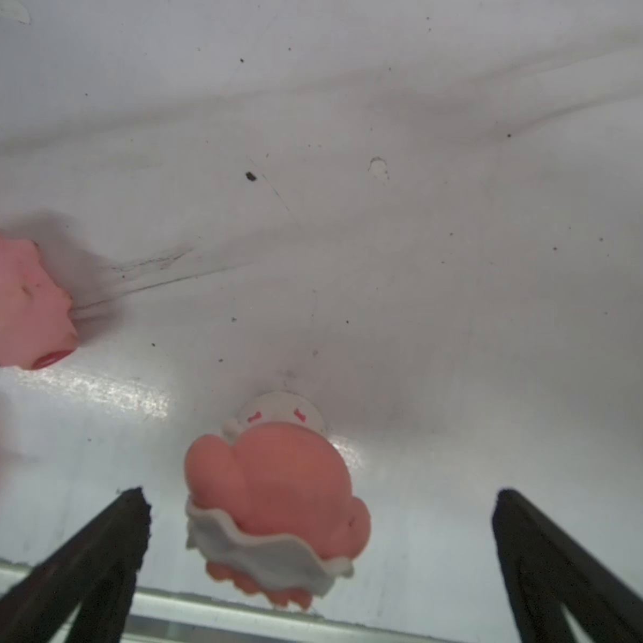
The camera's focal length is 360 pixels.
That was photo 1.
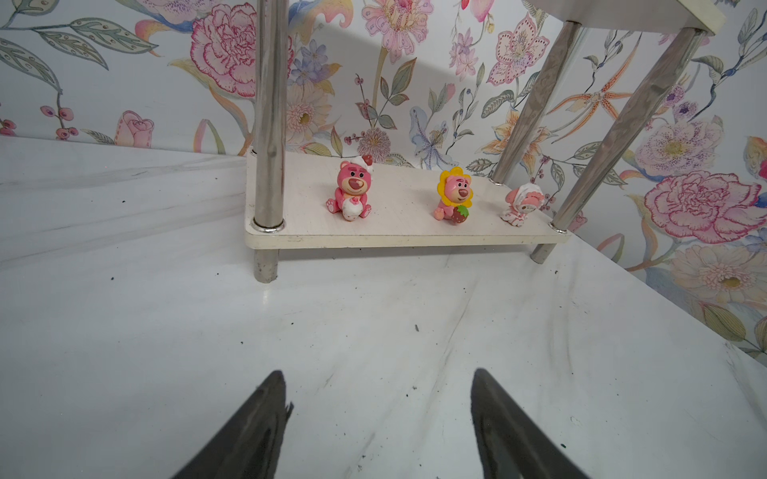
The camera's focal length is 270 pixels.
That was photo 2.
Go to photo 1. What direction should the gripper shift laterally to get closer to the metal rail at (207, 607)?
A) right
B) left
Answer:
B
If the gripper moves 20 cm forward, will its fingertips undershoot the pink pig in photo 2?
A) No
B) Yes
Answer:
B
